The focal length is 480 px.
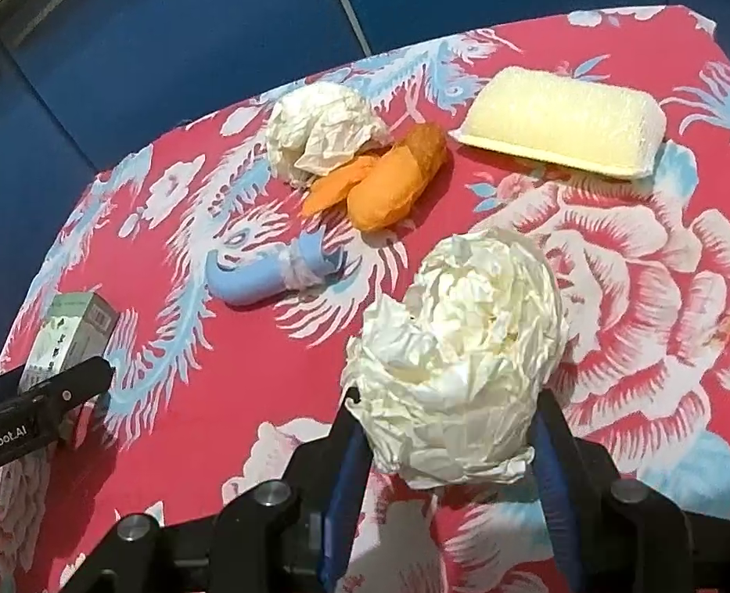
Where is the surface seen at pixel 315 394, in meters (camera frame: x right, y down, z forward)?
(-0.019, 0.036, 0.174)

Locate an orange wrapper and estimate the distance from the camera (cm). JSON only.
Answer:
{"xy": [393, 179], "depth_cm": 18.9}

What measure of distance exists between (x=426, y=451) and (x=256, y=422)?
10.3 centimetres

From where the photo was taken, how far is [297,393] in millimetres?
179

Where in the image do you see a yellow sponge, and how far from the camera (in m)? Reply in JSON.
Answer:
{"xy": [566, 125], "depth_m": 0.171}

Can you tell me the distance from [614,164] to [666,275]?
48 mm

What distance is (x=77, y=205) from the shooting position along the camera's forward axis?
44.3 cm

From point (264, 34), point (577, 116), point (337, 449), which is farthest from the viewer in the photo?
point (264, 34)

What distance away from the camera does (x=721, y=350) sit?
0.376ft

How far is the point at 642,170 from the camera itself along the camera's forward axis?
15.1cm

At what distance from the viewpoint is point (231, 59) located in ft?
1.668

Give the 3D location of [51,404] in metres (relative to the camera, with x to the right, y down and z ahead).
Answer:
(-0.145, 0.049, 0.181)

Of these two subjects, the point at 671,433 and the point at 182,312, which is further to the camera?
the point at 182,312

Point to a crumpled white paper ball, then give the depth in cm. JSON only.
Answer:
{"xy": [462, 362], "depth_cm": 9.5}

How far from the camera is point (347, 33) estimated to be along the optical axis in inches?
20.32

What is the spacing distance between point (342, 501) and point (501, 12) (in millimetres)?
620

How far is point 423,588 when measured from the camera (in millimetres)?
119

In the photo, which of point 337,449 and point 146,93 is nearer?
point 337,449

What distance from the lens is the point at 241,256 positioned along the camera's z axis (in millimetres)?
245

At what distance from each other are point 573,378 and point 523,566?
0.058m
